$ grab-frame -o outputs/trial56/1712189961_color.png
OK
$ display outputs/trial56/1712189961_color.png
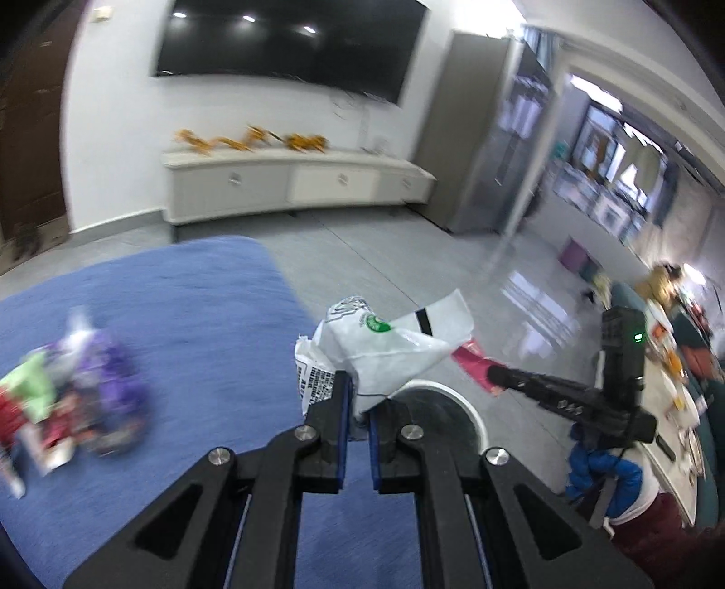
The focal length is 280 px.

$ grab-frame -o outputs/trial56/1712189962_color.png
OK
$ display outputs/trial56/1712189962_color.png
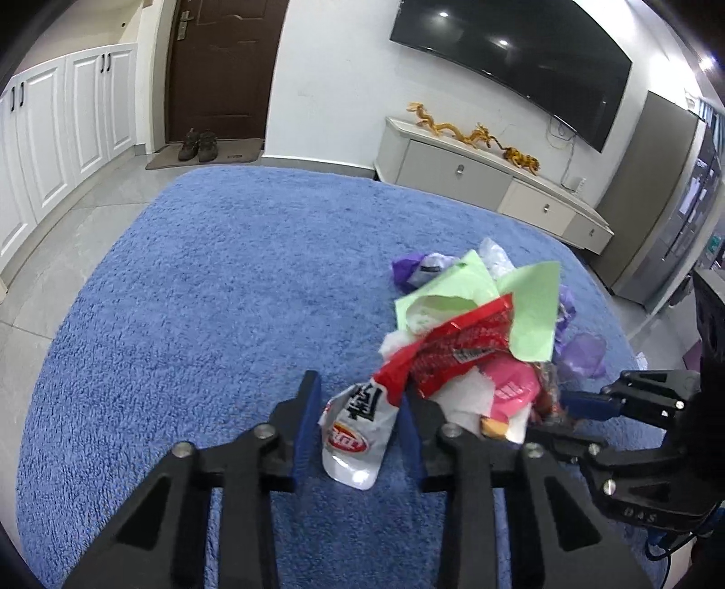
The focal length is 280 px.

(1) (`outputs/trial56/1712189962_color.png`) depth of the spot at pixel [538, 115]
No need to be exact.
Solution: 1.1 m.
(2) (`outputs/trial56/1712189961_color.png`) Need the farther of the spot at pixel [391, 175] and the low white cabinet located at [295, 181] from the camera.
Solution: The spot at pixel [391, 175].
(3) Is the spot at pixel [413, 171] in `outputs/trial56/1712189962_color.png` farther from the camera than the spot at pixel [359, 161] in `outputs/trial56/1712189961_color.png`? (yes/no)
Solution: No.
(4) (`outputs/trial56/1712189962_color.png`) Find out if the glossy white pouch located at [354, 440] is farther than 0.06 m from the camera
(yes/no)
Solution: Yes.
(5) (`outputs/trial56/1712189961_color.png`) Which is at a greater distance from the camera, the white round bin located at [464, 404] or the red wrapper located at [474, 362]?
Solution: The white round bin.
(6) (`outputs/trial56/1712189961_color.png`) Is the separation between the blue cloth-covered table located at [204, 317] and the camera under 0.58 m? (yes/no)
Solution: Yes.
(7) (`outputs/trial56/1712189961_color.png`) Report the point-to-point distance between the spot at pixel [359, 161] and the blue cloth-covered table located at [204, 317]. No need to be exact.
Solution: 1.5 m.
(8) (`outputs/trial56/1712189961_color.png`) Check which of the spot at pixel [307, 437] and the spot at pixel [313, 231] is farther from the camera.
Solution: The spot at pixel [313, 231].
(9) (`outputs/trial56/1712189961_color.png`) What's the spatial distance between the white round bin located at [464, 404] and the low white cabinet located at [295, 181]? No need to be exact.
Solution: 1.3 m.
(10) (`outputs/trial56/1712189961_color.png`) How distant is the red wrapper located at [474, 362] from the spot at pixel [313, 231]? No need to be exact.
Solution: 1.4 m.
